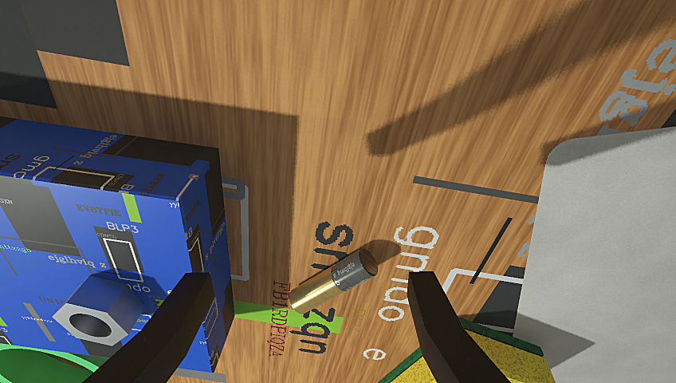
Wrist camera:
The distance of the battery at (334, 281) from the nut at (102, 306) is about 10 cm.
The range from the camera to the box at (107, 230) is 12 cm.
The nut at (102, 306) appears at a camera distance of 13 cm.
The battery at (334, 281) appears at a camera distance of 17 cm.
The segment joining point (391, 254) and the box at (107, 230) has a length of 12 cm.
